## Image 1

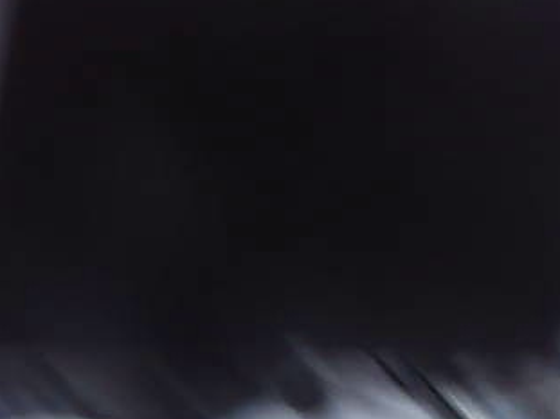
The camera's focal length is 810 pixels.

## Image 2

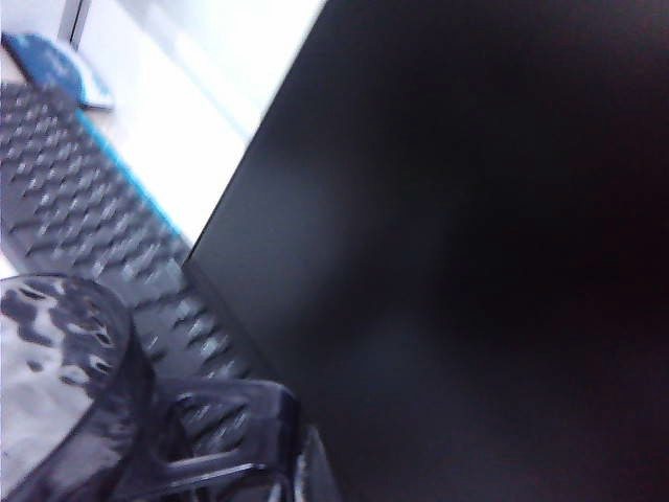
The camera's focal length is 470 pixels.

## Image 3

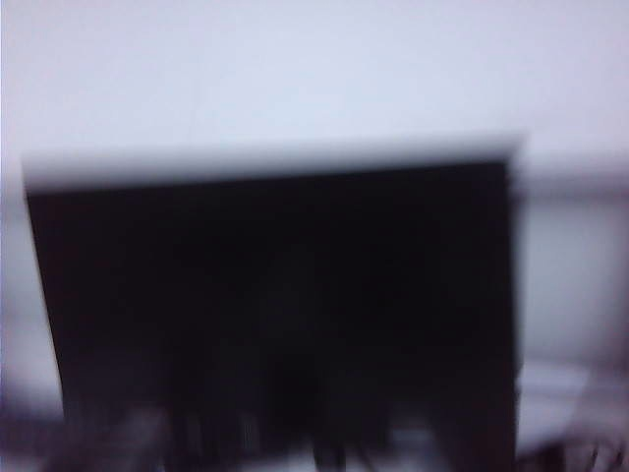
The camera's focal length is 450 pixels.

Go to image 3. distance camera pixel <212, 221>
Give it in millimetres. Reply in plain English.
Pixel <212, 221> lies at roughly 441 mm from the camera.
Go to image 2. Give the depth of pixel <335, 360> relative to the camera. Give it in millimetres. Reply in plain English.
The z-distance from the camera to pixel <335, 360> is 262 mm.
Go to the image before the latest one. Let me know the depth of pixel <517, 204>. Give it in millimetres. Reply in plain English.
Seen from the camera, pixel <517, 204> lies at a depth of 188 mm.
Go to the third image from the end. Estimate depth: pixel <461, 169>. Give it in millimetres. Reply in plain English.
Along the camera's viewing axis, pixel <461, 169> is 571 mm out.
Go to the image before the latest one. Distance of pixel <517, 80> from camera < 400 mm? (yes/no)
yes
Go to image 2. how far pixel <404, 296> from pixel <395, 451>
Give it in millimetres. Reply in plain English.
From pixel <404, 296> to pixel <395, 451> it is 85 mm.
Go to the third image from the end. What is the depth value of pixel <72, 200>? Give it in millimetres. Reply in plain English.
The camera sees pixel <72, 200> at a depth of 454 mm.
